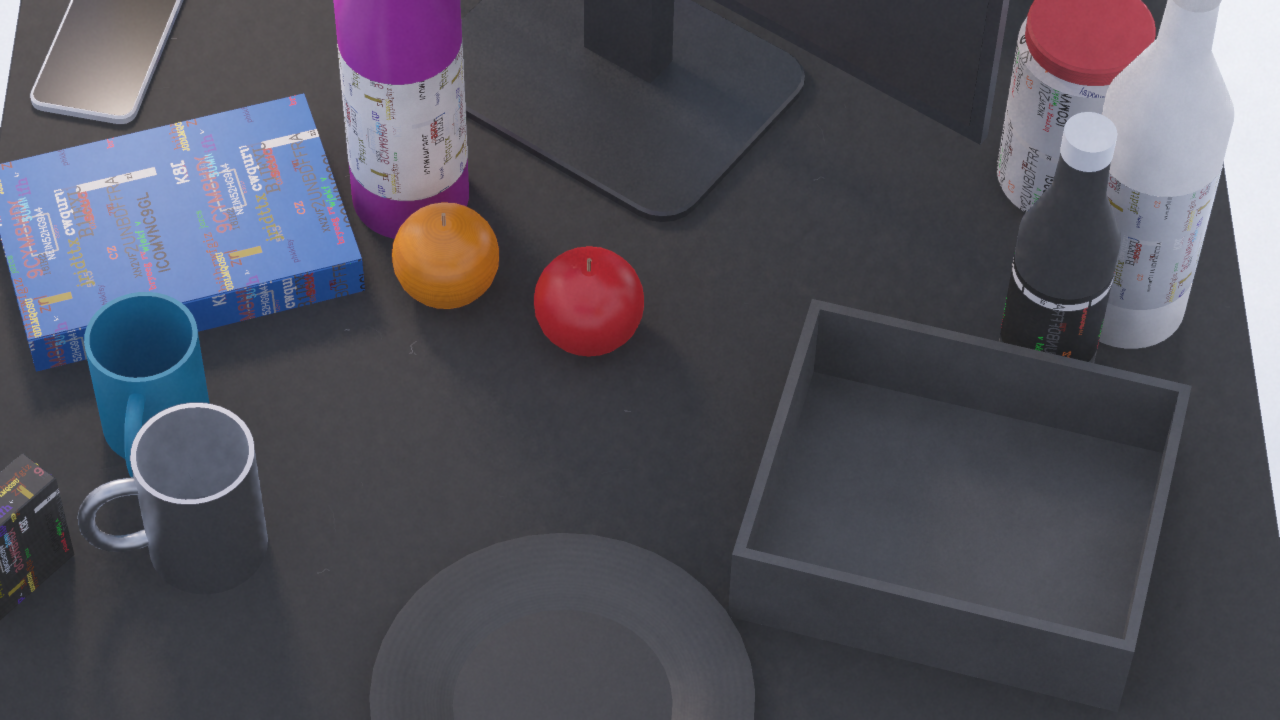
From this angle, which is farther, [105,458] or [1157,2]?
[1157,2]

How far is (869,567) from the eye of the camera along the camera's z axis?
184.9 cm

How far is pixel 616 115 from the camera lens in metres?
2.047

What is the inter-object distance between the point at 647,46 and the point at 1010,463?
37.6cm

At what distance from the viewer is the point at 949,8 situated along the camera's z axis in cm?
180.6

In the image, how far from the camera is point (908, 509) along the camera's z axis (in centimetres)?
187.4

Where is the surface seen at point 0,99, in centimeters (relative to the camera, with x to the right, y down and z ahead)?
(-59.7, -24.3, 290.1)

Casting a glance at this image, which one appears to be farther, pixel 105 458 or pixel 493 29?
pixel 493 29

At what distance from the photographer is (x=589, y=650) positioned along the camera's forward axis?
5.940 feet

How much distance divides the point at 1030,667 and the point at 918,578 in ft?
0.317

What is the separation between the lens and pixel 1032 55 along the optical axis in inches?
75.34

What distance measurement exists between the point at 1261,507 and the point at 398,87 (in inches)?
22.87

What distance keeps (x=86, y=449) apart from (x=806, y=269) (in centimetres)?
46.7

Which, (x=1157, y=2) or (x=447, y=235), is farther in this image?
(x=1157, y=2)

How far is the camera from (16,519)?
1773mm

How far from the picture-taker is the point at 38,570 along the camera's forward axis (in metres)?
1.824

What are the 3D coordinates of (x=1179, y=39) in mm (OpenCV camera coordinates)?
(305, -181, 1757)

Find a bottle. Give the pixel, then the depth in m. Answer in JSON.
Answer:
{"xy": [1067, 250], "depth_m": 1.802}
